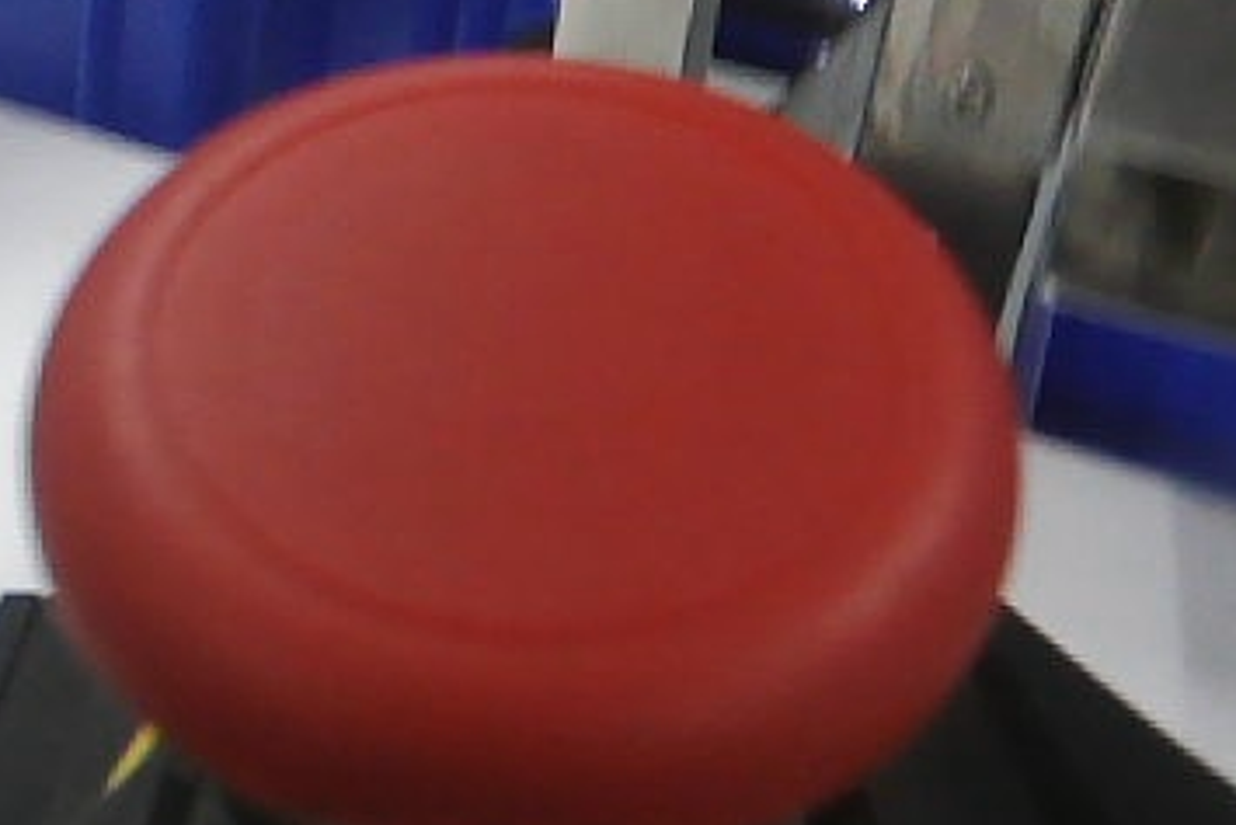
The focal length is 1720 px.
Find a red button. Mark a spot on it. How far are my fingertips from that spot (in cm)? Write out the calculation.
Where the fingertips would meet: at (479, 681), depth ≈ 12.0 cm
Red button: at (523, 440), depth ≈ 7.2 cm
Forward = object depth - fingertip depth = 7.2 - 12.0 = -4.8 cm
Right of the fingertips ≈ 0.2 cm
Down from the fingertips ≈ -2.2 cm
Distance = √(forward² + right² + down²) = √((-4.8)² + 0.2² + (-2.2)²) = 5.3 cm
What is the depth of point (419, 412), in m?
0.07
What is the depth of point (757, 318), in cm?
7.8
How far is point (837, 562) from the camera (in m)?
0.07
